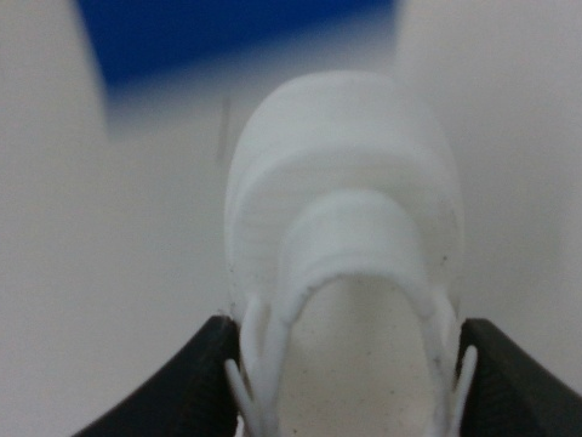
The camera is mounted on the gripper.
Prompt: I'd like the distance from the camera to the mat near [232, 37].
Response: ~180 millimeters

Prompt: For this image, determine the depth of the white shoe near [347, 206].
Response: ~157 millimeters

Prompt: What's the camera depth reading for the point at [113, 304]?
Response: ~207 millimeters

